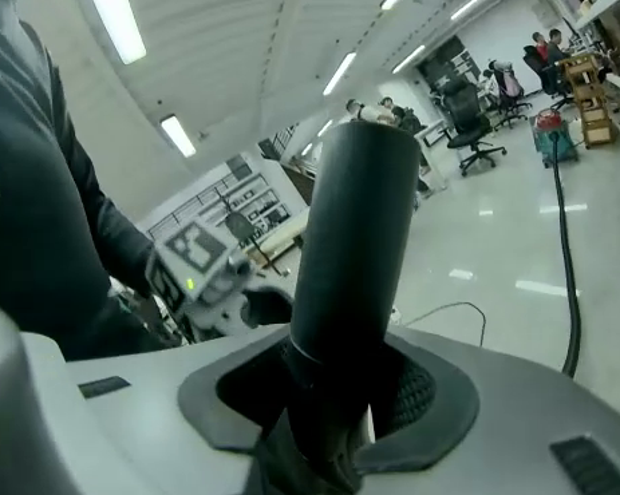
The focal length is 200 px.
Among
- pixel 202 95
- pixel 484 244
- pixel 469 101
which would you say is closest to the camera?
pixel 484 244

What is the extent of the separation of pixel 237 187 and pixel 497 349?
4.780m

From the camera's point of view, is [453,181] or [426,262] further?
[453,181]

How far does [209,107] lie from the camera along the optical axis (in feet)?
8.516

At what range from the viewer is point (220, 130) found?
3.367m

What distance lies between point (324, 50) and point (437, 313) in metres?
4.223

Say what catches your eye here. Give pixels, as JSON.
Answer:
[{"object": "hose", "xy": [569, 274]}]

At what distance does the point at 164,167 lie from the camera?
3.133 metres

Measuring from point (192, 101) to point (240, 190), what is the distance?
2268 mm

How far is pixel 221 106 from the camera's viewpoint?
2749 millimetres

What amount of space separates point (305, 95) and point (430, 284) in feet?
15.489

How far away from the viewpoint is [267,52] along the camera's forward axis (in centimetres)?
212.0

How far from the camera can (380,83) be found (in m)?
4.483

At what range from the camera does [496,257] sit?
927mm

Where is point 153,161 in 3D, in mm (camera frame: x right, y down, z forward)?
(-2615, -1340, 2743)

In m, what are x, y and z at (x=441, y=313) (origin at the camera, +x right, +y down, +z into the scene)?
(0.692, 0.373, 0.945)

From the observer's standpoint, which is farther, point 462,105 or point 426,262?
point 462,105

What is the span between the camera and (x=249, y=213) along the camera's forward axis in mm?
4494
